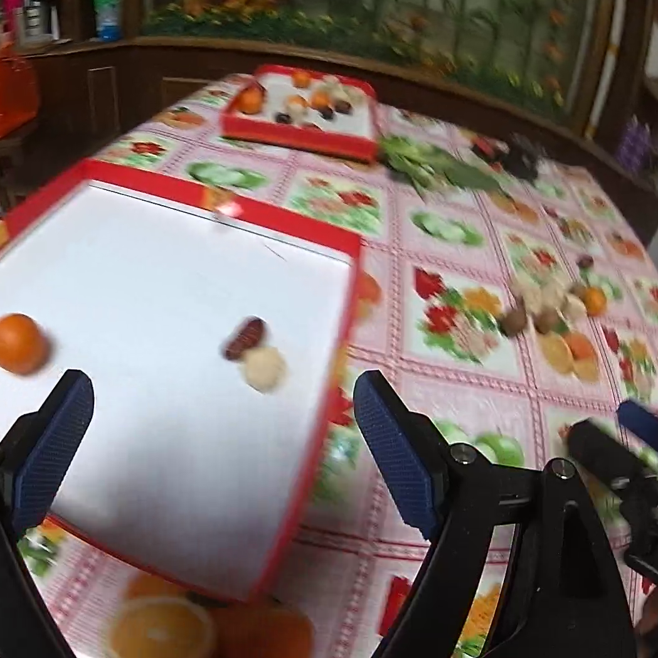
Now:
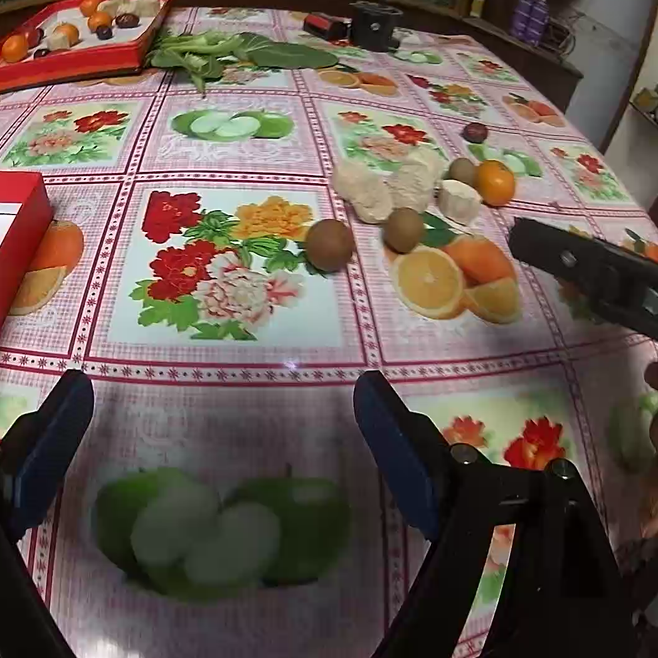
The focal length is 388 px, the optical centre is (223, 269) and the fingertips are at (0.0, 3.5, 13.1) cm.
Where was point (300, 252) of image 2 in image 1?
[496, 322]
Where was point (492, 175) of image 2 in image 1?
[593, 295]
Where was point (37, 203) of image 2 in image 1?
[358, 257]
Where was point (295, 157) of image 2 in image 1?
[488, 262]
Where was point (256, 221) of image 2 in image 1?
[473, 299]
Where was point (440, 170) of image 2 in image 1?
[566, 287]
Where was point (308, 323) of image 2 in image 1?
[504, 361]
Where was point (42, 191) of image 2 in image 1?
[361, 249]
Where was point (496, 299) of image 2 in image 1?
[586, 369]
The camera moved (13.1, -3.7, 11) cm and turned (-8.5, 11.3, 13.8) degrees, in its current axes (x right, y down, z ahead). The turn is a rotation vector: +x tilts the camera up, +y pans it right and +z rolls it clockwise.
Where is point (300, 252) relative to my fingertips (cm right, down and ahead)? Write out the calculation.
In image 1: (496, 322)
Lens distortion: too large to triangulate
Estimated depth ≈ 18.7 cm
Right of the camera = (x - centre x) × depth / focal length = (300 - 223) × 18.7 / 388 = 3.7 cm
Down from the camera = (y - centre y) × depth / focal length = (252 - 269) × 18.7 / 388 = -0.8 cm
From the fingertips = (right, down, depth) - fingertips = (3.7, -0.8, 18.7) - (0.0, 3.5, 13.1) = (3.7, -4.3, 5.6) cm
Between the fingers? no
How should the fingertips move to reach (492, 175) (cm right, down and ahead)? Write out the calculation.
In image 1: (593, 295)
Lens distortion: too large to triangulate
Estimated depth ≈ 20.7 cm
Right of the camera ≈ 18.0 cm
Down from the camera ≈ -6.3 cm
From the fingertips = (right, down, depth) - fingertips = (18.0, -6.3, 20.7) - (0.0, 3.5, 13.1) = (18.0, -9.8, 7.6) cm
Between the fingers? no
